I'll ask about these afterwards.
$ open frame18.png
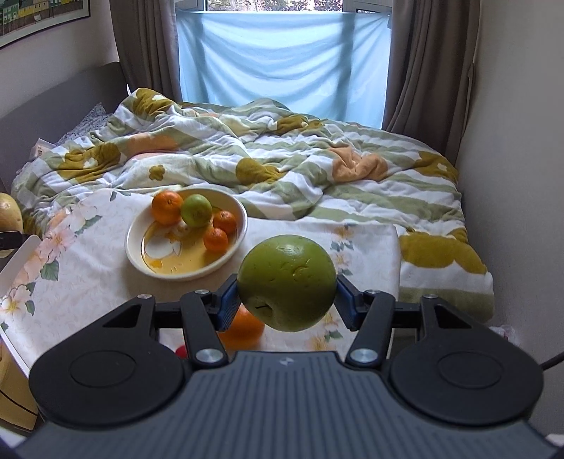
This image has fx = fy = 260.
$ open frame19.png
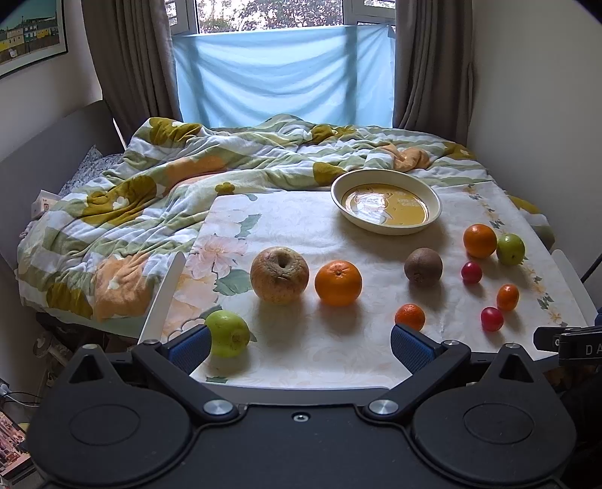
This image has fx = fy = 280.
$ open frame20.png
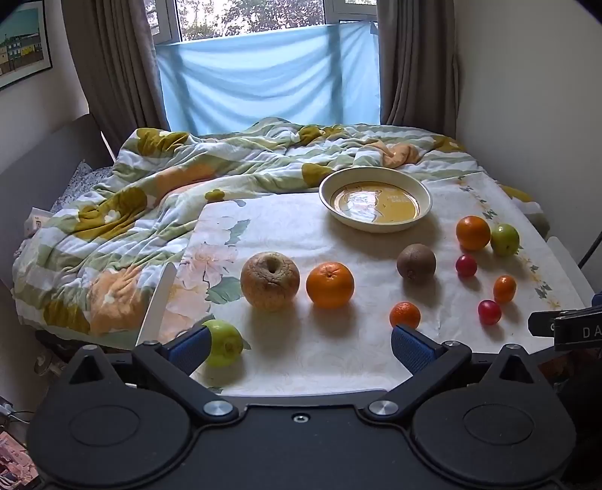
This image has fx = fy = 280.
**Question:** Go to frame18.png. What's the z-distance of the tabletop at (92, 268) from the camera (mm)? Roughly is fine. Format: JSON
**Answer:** {"estimate_mm": 341}

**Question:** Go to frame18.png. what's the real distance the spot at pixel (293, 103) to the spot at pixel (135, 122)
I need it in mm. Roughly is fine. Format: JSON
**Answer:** {"estimate_mm": 898}

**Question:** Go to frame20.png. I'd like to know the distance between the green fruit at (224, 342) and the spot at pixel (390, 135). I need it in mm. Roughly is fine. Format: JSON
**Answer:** {"estimate_mm": 1272}

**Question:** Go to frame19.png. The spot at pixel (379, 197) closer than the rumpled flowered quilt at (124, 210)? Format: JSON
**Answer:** {"estimate": true}

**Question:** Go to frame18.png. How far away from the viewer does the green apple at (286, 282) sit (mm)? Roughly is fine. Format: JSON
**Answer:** {"estimate_mm": 109}

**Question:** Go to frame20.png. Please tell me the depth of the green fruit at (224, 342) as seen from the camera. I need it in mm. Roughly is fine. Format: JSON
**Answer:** {"estimate_mm": 272}

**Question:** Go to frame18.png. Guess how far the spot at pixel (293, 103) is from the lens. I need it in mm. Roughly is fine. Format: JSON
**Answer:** {"estimate_mm": 1468}

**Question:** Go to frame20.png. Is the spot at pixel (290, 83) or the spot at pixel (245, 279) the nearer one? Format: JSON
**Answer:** {"estimate": "spot at pixel (245, 279)"}

